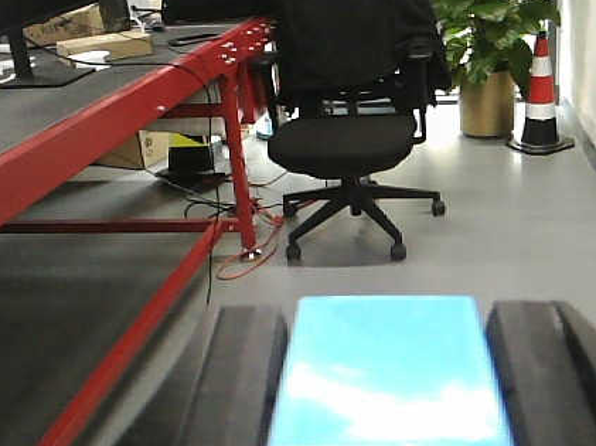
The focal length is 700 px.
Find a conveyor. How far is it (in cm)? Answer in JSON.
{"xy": [2, 123], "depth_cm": 141.7}
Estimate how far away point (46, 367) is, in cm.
188.8
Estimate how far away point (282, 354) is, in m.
0.095
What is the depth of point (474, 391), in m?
0.087
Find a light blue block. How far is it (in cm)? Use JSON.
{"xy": [391, 391], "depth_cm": 8.6}
